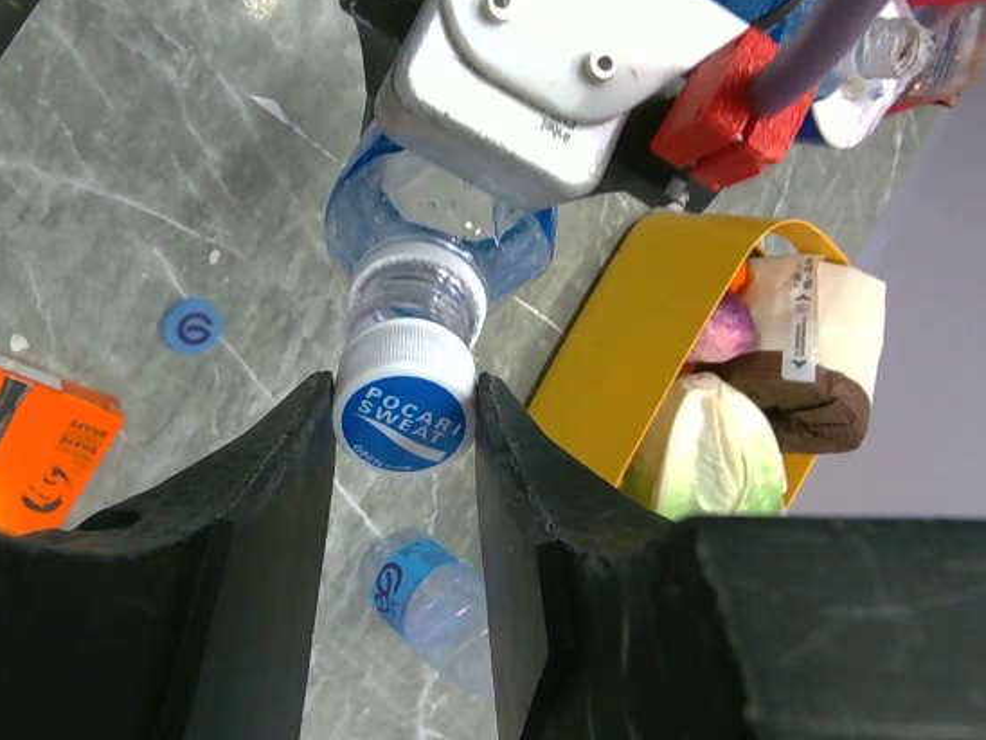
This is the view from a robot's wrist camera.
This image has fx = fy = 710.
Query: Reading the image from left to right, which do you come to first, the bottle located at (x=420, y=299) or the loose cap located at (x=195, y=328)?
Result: the loose cap
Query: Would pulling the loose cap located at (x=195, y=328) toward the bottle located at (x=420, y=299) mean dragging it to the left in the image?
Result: no
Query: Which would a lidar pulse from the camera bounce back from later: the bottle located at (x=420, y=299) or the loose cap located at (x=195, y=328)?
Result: the loose cap
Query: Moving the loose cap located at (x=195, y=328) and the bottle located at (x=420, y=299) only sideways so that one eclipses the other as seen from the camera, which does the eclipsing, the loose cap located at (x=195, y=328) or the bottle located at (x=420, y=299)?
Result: the bottle
